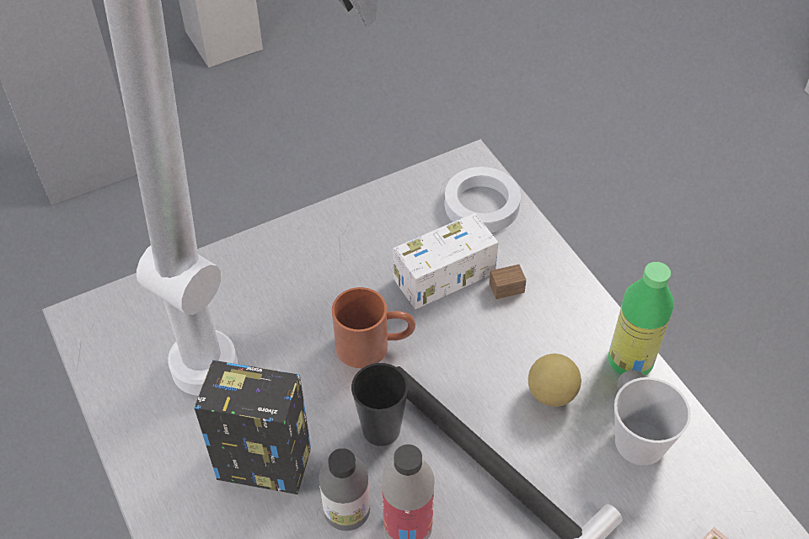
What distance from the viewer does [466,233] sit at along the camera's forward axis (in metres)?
1.396

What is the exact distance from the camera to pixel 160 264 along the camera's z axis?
114.3 cm

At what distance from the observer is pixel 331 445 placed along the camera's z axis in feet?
4.171

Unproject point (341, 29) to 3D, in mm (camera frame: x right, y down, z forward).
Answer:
(-186, -712, 3037)

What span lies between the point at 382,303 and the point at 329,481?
26.7 centimetres

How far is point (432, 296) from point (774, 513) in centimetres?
50.7

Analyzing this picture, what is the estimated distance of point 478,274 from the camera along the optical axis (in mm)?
1419

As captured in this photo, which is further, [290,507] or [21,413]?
[21,413]

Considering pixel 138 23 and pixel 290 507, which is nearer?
pixel 138 23

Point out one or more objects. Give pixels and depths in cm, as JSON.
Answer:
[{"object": "block", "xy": [507, 281], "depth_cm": 139.5}, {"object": "box", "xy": [254, 426], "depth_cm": 111.6}]

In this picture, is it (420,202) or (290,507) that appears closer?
(290,507)

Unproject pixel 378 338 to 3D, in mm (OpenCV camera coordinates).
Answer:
(-33, 89, 1307)

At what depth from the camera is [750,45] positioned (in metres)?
2.986

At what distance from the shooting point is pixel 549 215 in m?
2.575

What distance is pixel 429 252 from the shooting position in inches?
54.18

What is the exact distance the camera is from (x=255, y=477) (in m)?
1.216

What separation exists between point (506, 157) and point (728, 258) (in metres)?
0.619

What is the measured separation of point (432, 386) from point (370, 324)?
12.4 centimetres
